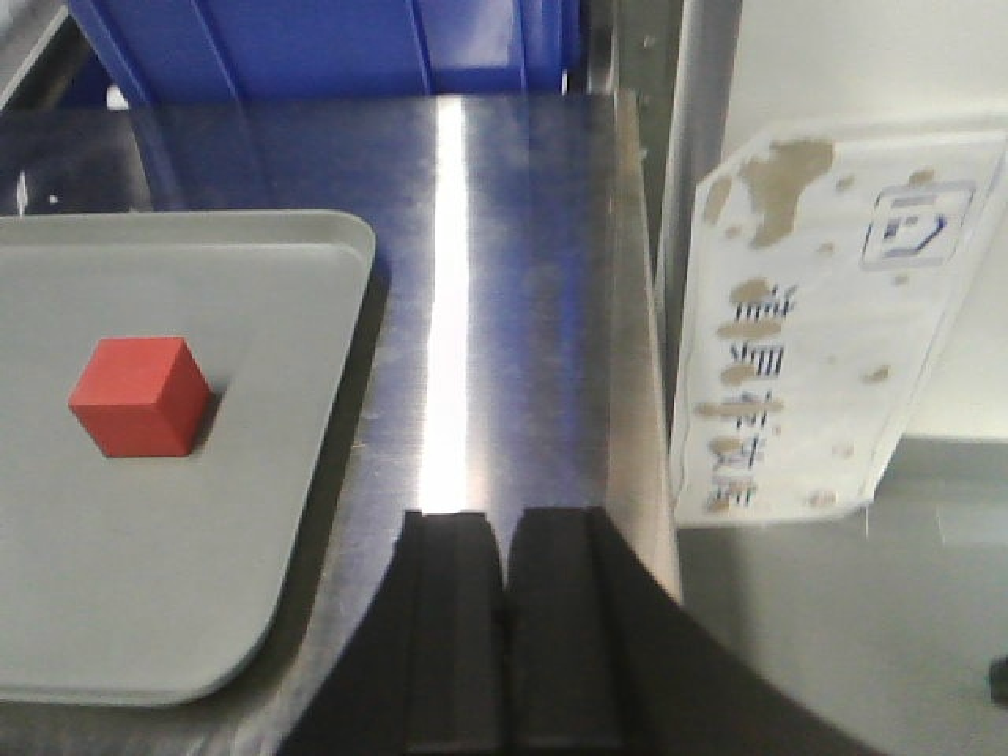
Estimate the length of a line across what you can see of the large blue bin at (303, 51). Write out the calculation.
Real size ≈ 30.8 cm
Opposite edges: (96, 51), (575, 51)
Size in the image = 575 − 96 = 479 px
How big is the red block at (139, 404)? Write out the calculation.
Real size ≈ 4.7 cm
Opposite edges: (139, 337), (139, 455)
Size in the image = 455 − 337 = 118 px
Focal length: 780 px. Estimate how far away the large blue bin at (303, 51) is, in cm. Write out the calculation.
Depth = focal length × real size ÷ size in the image = 780 × 30.8 ÷ 479 = 50.2 cm
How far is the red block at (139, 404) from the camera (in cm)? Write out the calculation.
Depth = focal length × real size ÷ size in the image = 780 × 4.7 ÷ 118 = 31.1 cm
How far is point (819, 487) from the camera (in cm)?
113.8
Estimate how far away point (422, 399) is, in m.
0.333
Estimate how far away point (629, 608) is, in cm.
8.6
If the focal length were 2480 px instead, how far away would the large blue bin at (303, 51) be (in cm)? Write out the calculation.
Depth = focal length × real size ÷ size in the image = 2480 × 30.8 ÷ 479 = 159.5 cm
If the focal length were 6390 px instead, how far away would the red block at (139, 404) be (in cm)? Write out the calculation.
Depth = focal length × real size ÷ size in the image = 6390 × 4.7 ÷ 118 = 254.5 cm
